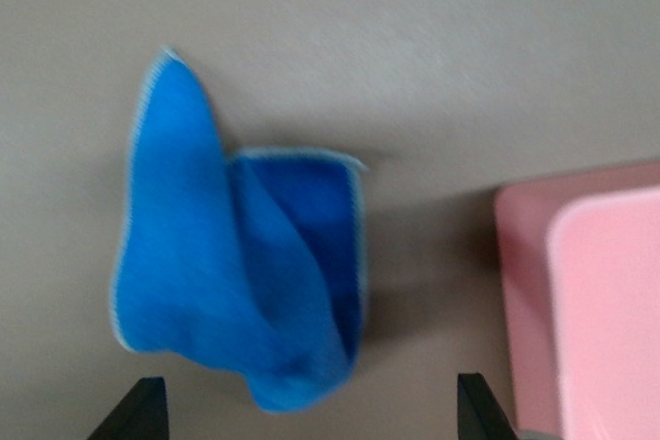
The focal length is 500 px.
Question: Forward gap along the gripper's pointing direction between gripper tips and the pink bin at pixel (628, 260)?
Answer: 0.107 m

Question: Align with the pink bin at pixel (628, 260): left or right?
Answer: right

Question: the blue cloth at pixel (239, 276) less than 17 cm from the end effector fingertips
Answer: yes

